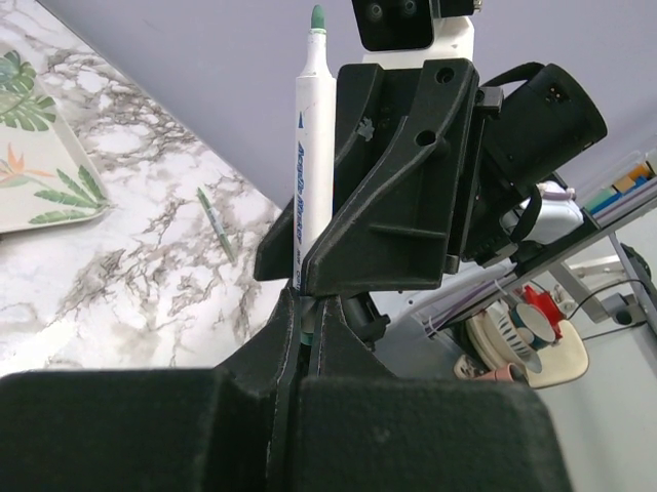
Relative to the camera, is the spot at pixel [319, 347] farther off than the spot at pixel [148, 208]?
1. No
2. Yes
1.
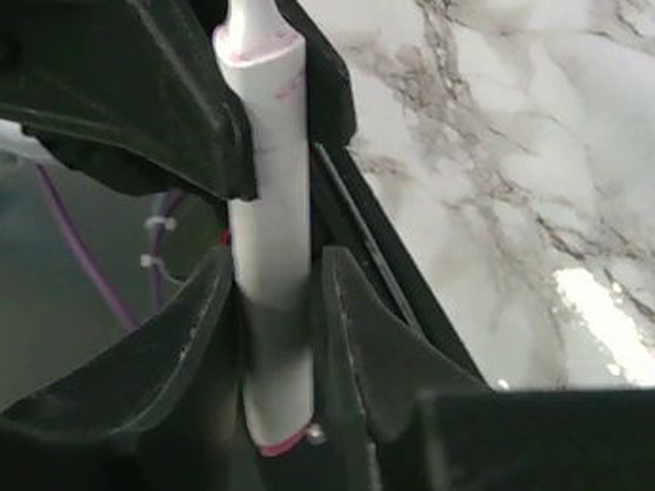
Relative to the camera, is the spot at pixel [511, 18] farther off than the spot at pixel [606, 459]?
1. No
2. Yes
2.
